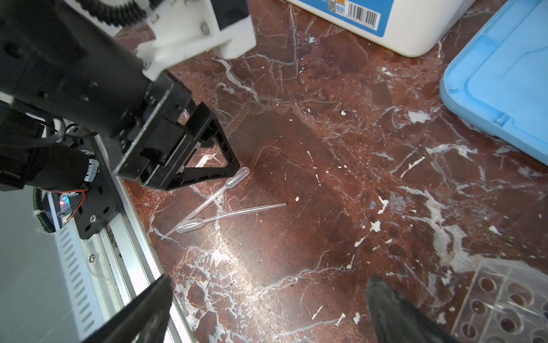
**Question:** Which way should I push the blue lid to get it farther from the plastic dropper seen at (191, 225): right or left, from the camera's view?
**Answer:** Right

**Question:** From the camera's perspective, is 'to the left of the blue lid' a wrong description of where the plastic dropper is?
**Answer:** No

**Question:** If the photo were a map with north at the top, would the plastic dropper be south of the blue lid?
**Answer:** Yes

